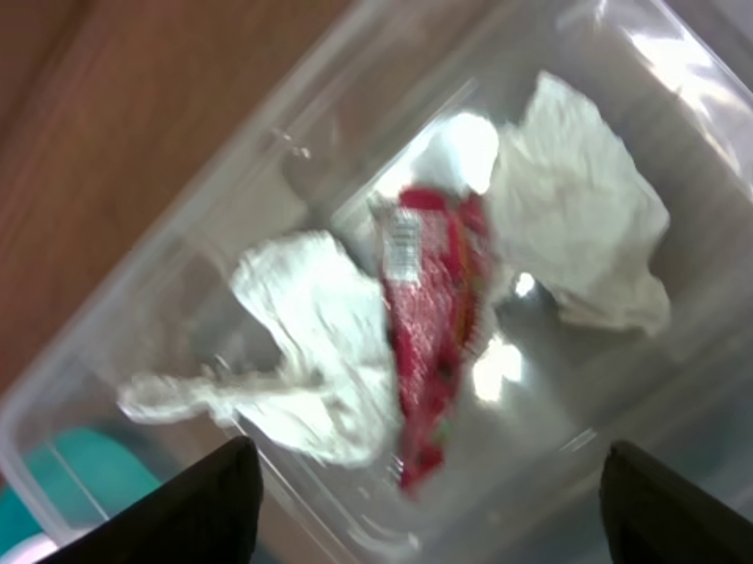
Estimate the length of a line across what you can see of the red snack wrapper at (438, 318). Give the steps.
Real span ≈ 12.2 cm
Endpoints: (431, 189), (445, 439)
Apparent span = √((445 - 431)² + (439 - 189)²) = 250 px
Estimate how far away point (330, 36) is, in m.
0.250
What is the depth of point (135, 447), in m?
0.294
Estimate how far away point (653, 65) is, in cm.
22.2
